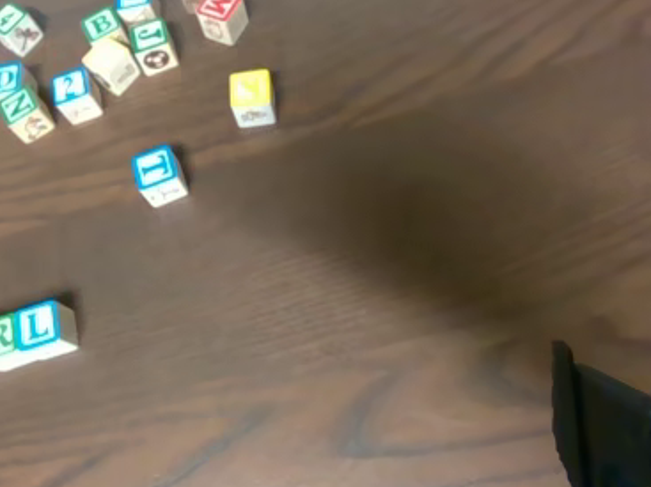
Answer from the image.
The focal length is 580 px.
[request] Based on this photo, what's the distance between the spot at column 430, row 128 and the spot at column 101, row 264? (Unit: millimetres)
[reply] about 264 millimeters
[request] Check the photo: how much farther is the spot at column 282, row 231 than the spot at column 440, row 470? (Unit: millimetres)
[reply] about 58 millimeters
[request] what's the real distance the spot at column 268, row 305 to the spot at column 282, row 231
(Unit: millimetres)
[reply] about 55 millimeters
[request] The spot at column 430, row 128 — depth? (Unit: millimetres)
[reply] about 434 millimeters
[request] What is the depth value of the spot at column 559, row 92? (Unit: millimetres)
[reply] about 438 millimeters
